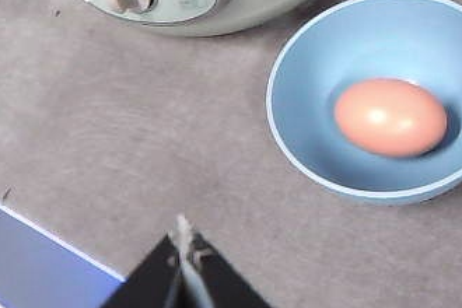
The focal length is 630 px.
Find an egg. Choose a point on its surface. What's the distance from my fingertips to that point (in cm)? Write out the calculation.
Where the fingertips would meet: pixel (184, 248), depth ≈ 13.4 cm
Egg: pixel (389, 118), depth ≈ 33.2 cm
Forward = object depth - fingertip depth = 33.2 - 13.4 = 19.8 cm
Right of the fingertips ≈ 10.8 cm
Down from the fingertips ≈ -3.0 cm
Straight-line distance = sqrt(forward^2 + right^2 + down^2) = sqrt(19.8^2 + 10.8^2 + (-3.0)^2) = 22.8 cm
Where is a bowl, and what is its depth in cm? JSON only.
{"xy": [420, 38], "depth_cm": 35.4}
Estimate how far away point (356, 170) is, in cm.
35.0
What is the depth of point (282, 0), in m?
0.394
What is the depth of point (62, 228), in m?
0.416
